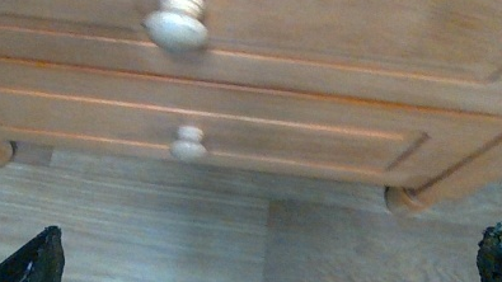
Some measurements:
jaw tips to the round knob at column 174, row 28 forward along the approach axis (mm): 114
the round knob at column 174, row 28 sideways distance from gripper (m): left 0.026
